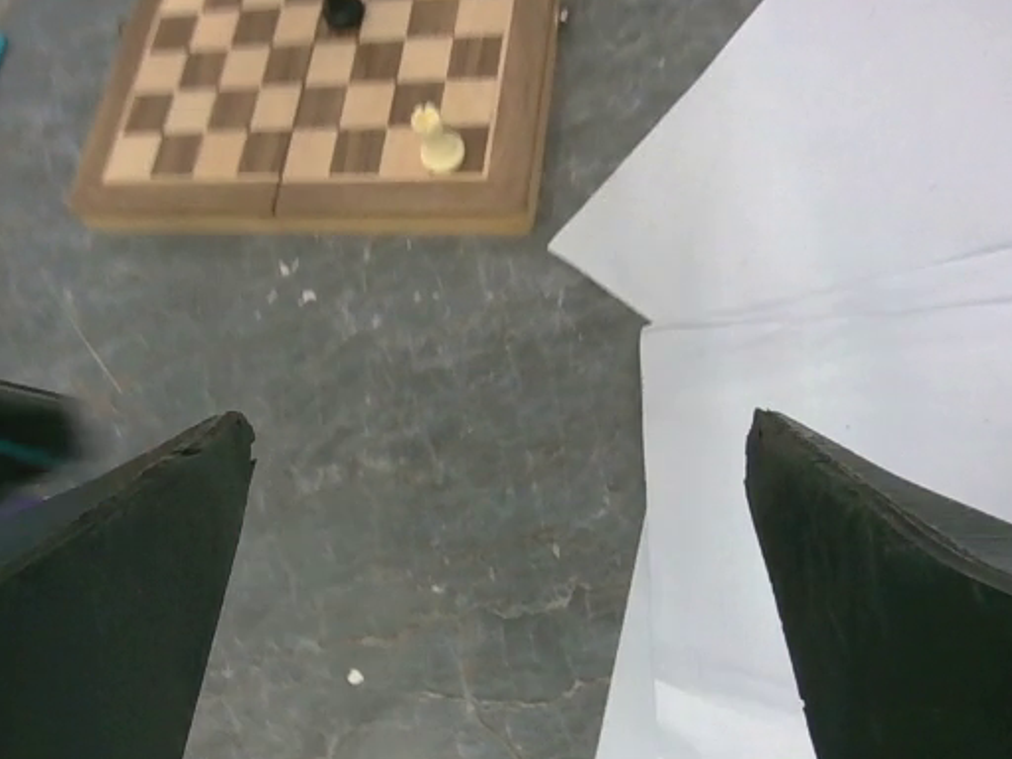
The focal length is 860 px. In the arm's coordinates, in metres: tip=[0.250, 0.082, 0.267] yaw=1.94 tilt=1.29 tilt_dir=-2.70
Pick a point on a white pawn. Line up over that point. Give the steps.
White pawn: pixel (445, 147)
Spot straight below the gripper: (633, 588)
Error right in the picture ≈ -0.083 m
Error up in the picture ≈ 0.225 m
Picture right, in the arm's axes = (cos(yaw), sin(yaw)) = (cos(1.94), sin(1.94)) = (-0.361, 0.933)
Picture up, in the arm's axes = (-sin(yaw), cos(yaw)) = (-0.933, -0.361)
Move = error right * picture right + error up * picture up = -0.083 * (-0.361, 0.933) + 0.225 * (-0.933, -0.361) = (-0.180, -0.159) m
Target = tip + move = (0.250, 0.082) + (-0.180, -0.159) = (0.070, -0.077) m
Distance to move = sqrt((-0.180)^2 + (-0.159)^2) = 0.240 m
Lined up already (within 0.02 m)? 0.240 >= 0.02, so no
